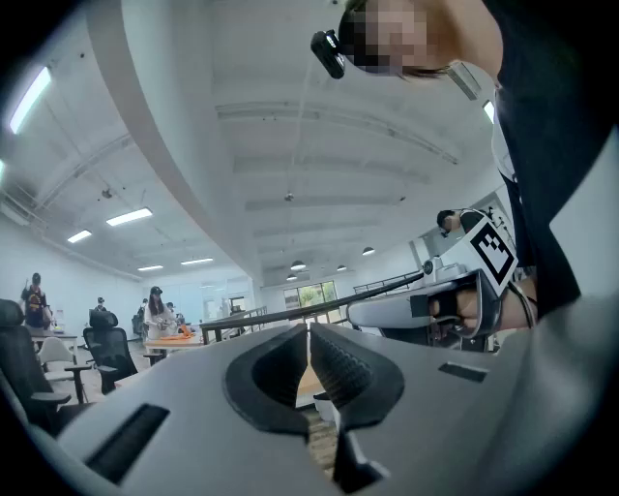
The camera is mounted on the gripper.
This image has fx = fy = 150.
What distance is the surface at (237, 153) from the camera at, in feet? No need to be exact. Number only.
8
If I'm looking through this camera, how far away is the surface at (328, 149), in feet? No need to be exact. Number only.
9
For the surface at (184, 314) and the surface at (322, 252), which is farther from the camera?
surface at (322, 252)
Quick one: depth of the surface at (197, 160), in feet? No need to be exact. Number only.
4
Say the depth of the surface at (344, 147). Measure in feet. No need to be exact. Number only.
9
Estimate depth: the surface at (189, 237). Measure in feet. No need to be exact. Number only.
15
